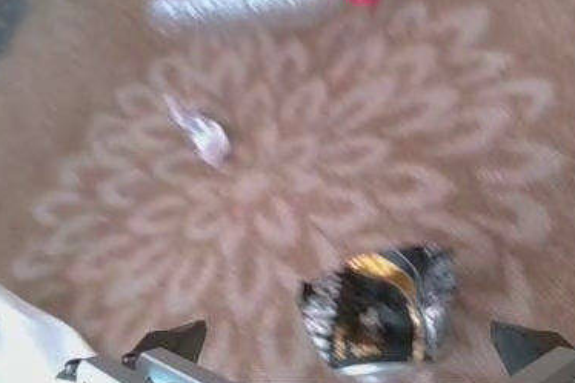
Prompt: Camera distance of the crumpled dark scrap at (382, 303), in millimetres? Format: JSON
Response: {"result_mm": 333}

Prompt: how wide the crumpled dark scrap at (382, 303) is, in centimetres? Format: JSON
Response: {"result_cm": 8.5}

